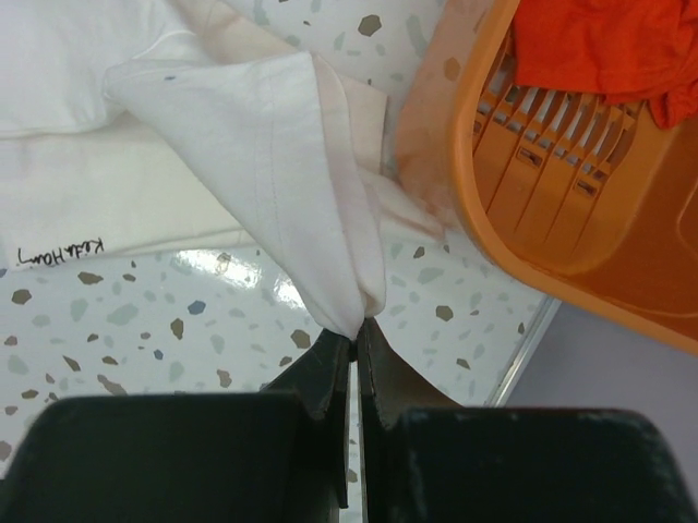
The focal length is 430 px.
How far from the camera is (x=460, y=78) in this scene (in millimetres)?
183

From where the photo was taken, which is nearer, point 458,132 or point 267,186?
point 267,186

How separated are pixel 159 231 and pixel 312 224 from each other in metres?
0.254

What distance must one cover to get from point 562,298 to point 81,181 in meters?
0.355

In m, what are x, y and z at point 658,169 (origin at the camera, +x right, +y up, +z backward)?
(0.272, 0.090, -0.384)

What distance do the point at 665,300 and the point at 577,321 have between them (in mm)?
103

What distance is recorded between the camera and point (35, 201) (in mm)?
336

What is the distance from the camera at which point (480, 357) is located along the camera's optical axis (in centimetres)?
42.8

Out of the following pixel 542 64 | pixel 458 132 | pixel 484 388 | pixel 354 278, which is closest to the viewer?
pixel 354 278

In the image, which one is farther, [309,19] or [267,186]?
[309,19]

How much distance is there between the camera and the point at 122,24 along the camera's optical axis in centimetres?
28.7

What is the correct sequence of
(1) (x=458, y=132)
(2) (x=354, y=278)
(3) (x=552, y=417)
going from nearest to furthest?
(3) (x=552, y=417) → (2) (x=354, y=278) → (1) (x=458, y=132)

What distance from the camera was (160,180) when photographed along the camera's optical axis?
0.345 metres

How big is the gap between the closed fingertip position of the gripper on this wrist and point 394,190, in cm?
21.8

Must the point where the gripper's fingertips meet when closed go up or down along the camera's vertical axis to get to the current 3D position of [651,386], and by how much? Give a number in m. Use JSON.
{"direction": "down", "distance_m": 0.078}

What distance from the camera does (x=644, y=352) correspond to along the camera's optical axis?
14.13 inches

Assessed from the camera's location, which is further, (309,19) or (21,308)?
(21,308)

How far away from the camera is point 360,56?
342 mm

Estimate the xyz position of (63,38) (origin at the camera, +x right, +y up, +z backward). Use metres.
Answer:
(-0.206, 0.161, -0.297)

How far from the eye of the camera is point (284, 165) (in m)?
0.161

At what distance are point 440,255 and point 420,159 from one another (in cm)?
14.1

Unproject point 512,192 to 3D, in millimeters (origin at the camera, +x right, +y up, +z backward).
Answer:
(130, 64, -360)

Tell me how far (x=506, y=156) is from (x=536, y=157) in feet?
0.087

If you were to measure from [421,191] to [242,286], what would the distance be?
0.582 feet

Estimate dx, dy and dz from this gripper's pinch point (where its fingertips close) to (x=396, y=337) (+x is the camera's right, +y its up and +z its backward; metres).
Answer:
(0.038, -0.048, -0.261)

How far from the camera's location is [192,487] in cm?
3.0

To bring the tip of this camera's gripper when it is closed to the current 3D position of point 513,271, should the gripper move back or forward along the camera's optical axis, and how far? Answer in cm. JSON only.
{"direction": "forward", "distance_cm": 5.6}
